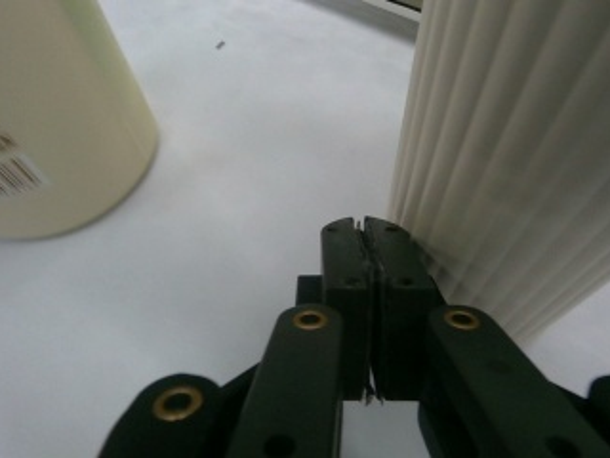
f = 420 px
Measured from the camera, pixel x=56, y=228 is 14.7 cm away.
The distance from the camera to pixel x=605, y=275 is 9.0 cm.
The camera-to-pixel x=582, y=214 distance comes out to 7.5 cm.
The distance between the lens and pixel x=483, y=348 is 6.2 cm.
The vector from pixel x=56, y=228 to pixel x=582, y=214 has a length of 15.6 cm.
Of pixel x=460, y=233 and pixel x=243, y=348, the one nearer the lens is pixel x=460, y=233.
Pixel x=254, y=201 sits 15.5 cm from the camera.
